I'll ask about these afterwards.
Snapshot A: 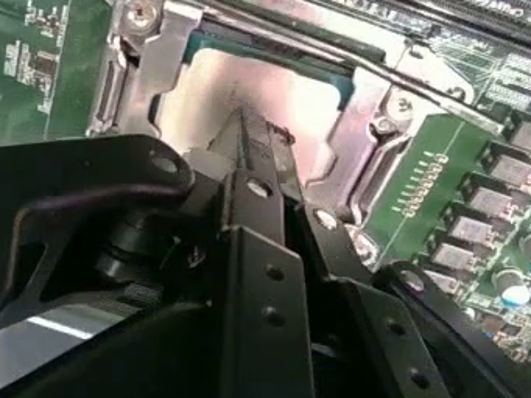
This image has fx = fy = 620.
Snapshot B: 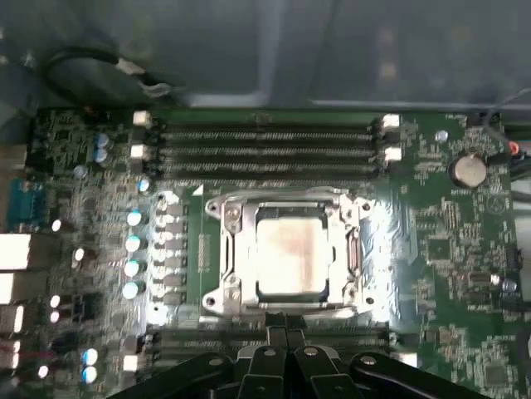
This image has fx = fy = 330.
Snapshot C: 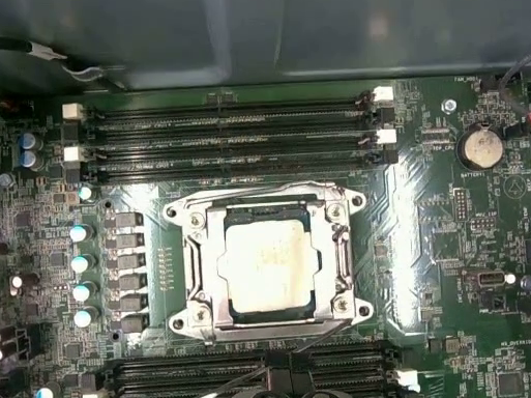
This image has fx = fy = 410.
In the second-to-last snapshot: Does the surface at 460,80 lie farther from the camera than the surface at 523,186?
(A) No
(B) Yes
A
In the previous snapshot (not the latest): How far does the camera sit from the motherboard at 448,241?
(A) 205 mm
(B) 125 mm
A
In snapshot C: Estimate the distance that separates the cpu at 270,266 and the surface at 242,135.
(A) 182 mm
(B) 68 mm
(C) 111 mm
B
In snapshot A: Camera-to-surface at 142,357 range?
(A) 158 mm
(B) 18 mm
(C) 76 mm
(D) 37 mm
C
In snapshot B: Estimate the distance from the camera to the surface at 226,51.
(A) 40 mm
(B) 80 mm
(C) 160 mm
C
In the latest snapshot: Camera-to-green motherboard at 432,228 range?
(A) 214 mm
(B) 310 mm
A
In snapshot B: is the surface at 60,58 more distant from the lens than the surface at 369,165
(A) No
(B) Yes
A
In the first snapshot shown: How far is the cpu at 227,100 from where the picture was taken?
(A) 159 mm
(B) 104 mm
A
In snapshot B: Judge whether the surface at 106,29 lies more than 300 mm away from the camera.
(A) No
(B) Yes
A
